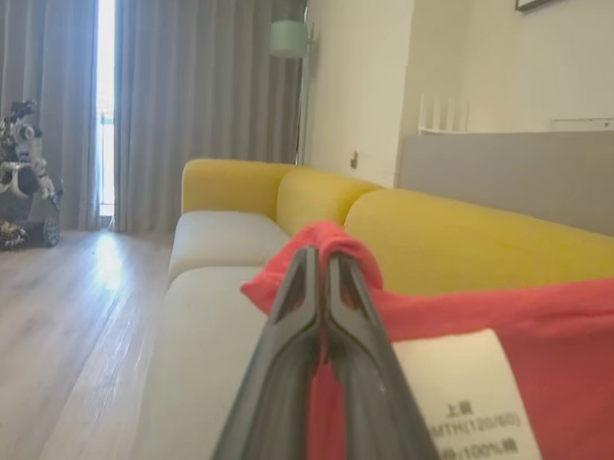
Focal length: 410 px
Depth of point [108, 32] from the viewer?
Point [108, 32] sits about 122.9 in away.
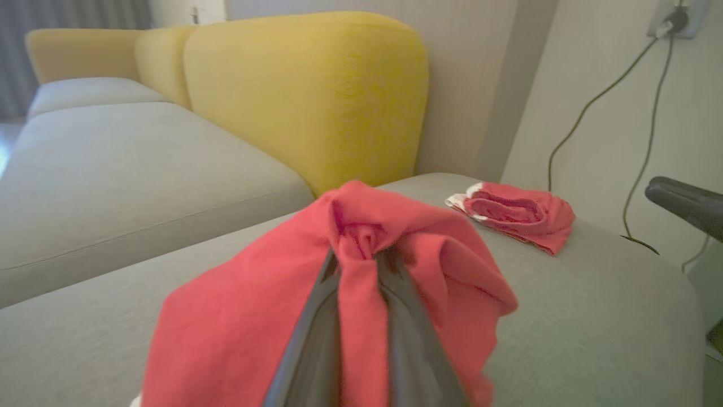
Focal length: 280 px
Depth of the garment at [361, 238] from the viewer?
The garment at [361, 238] sits about 3.3 in away.
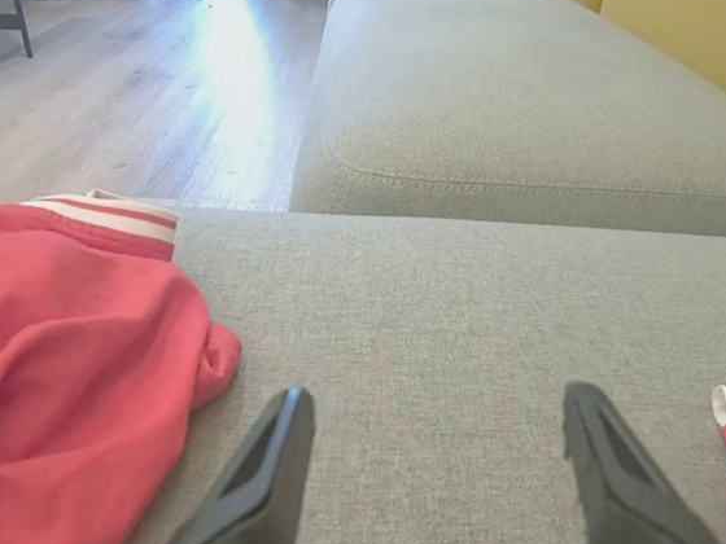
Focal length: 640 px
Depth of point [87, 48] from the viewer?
Point [87, 48] sits about 85.9 in away.
